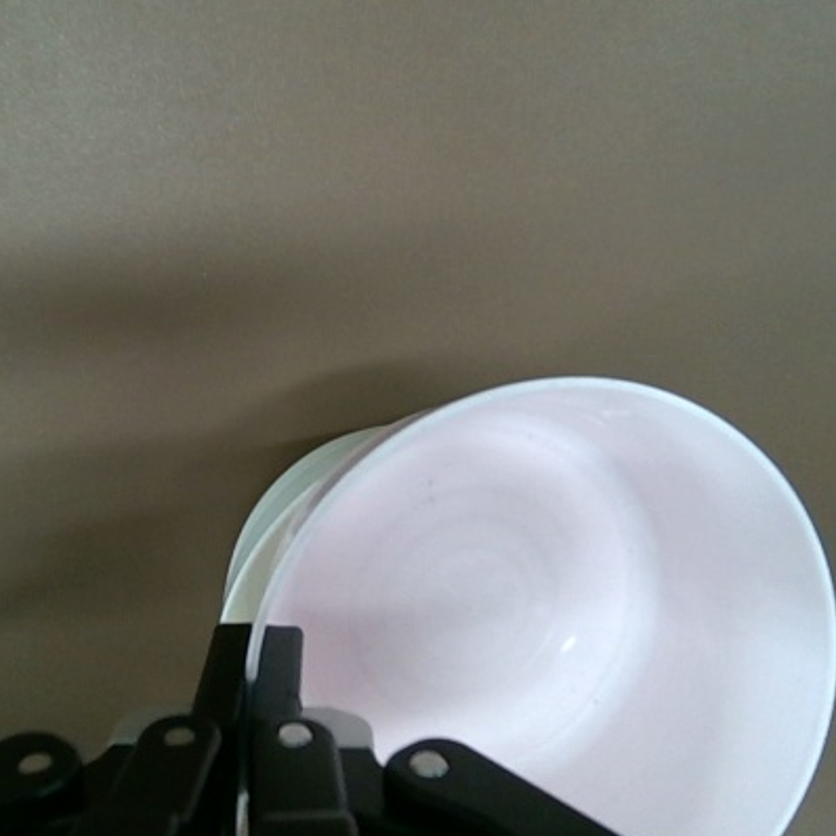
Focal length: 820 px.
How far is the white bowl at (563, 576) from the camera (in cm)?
18.6
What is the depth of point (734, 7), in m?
0.239
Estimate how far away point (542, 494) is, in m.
0.200
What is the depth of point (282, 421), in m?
0.229
